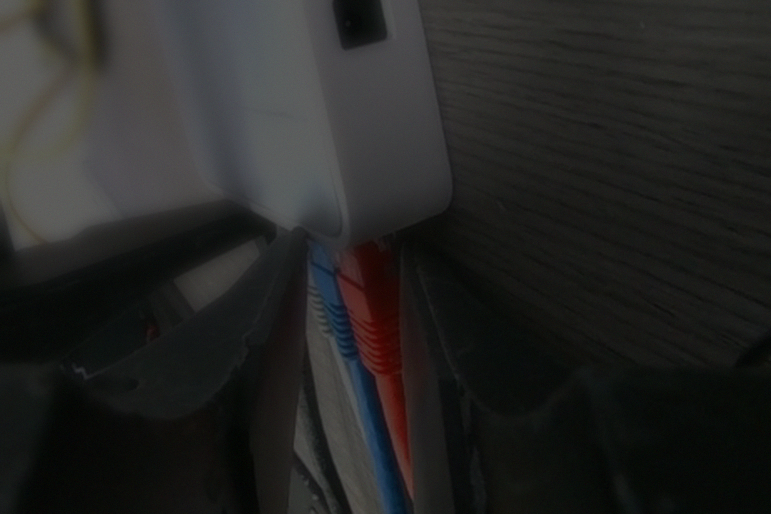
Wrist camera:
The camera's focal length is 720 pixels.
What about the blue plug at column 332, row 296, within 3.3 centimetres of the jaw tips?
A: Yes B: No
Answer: A
